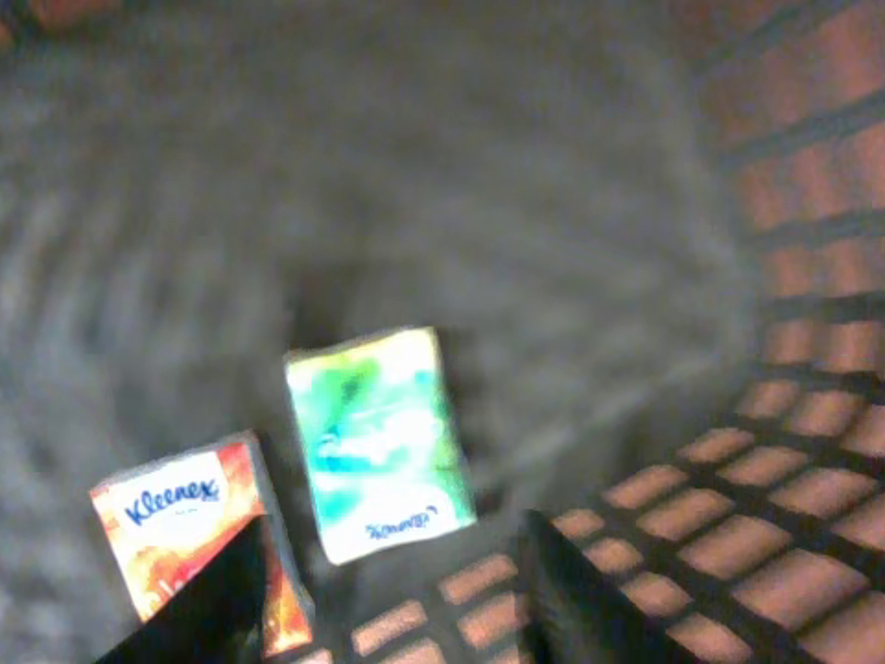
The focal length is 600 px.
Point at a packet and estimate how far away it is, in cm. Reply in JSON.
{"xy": [386, 467], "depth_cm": 22.0}
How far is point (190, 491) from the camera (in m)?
0.210
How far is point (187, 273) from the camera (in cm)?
21.7
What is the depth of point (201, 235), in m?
0.217
